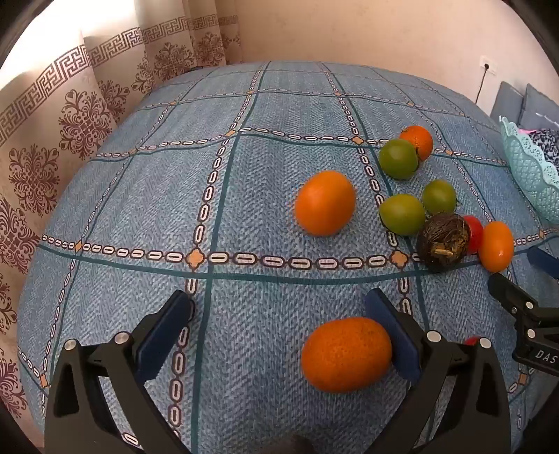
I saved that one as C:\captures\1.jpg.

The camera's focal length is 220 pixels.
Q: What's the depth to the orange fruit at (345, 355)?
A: Somewhere near 6.6cm.
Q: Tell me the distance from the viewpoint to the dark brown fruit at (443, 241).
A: 9.7cm or so.
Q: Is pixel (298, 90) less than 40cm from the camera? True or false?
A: True
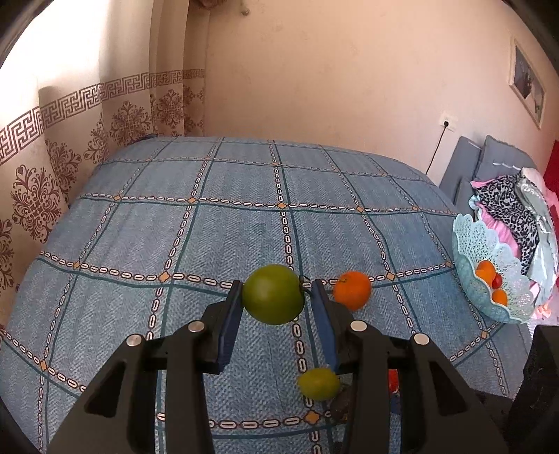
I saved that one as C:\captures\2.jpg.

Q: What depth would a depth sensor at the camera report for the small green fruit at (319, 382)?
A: 12.3cm from the camera.
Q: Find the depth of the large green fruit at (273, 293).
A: Close to 10.5cm.
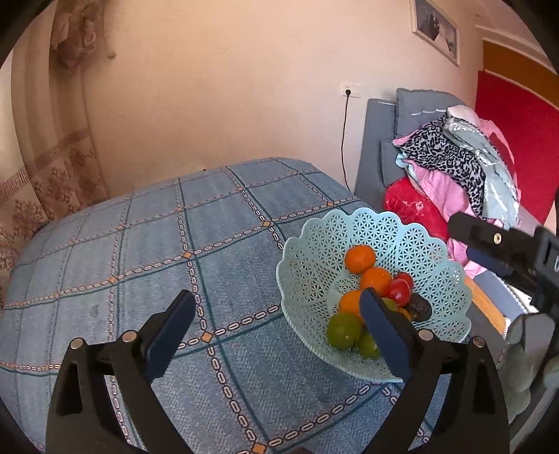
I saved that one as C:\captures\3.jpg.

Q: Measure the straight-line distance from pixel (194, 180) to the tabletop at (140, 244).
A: Roughly 22.7cm in a straight line.
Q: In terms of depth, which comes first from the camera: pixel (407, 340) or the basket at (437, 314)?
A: Pixel (407, 340) is closer to the camera.
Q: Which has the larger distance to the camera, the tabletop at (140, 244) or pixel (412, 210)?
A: Pixel (412, 210) lies farther out.
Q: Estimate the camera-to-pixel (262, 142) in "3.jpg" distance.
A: I'd estimate 115.1cm.
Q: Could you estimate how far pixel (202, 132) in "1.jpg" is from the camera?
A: Looks like 20.5cm.
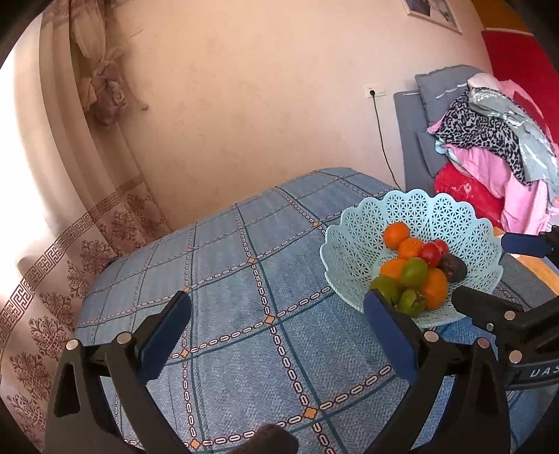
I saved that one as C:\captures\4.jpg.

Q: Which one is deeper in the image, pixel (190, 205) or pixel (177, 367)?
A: Pixel (190, 205) sits farther back.
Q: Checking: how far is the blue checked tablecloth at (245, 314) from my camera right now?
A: About 26.5cm.
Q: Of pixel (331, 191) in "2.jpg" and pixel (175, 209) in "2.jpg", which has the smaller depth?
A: It's pixel (175, 209) in "2.jpg".
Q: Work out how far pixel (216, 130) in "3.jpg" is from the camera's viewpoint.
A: The camera is 100.6cm from pixel (216, 130) in "3.jpg".
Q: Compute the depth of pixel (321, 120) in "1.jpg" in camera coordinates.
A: 21.2cm from the camera.
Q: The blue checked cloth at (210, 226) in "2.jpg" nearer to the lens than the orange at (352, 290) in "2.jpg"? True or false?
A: False
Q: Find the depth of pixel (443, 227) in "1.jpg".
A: 9.9cm from the camera.
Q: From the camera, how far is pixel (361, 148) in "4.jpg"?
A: Looks like 127.6cm.
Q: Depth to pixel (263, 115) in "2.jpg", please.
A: Looks like 102.0cm.
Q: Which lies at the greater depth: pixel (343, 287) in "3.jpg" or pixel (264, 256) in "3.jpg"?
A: The farther one is pixel (264, 256) in "3.jpg".
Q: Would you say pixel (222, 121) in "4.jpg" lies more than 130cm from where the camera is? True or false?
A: False
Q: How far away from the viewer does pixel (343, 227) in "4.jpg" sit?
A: Roughly 27.3cm from the viewpoint.
